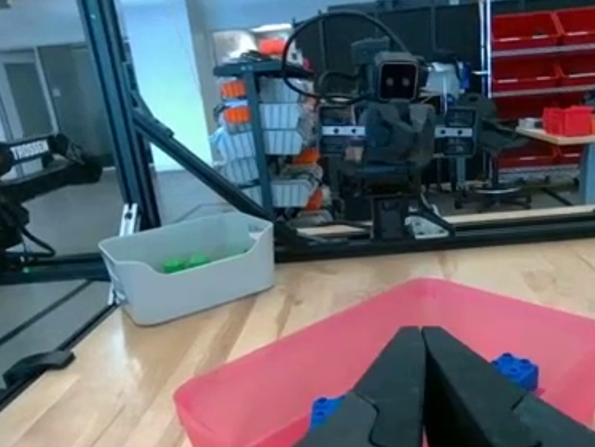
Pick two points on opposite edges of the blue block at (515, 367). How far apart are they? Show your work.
True span ≈ 3.2 cm
Edge pixels: (500, 357), (536, 380)
Span in the image = √((536 − 500)² + (380 − 357)²) = 43 px
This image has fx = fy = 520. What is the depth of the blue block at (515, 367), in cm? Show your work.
Distance = focal length × true span ÷ span in the image = 520 × 3.2 ÷ 43 = 38.7 cm
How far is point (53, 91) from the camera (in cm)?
419.5
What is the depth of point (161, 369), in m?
0.490
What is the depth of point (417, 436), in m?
0.062
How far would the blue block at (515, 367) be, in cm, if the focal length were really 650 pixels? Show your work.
Distance = focal length × true span ÷ span in the image = 650 × 3.2 ÷ 43 = 48.4 cm
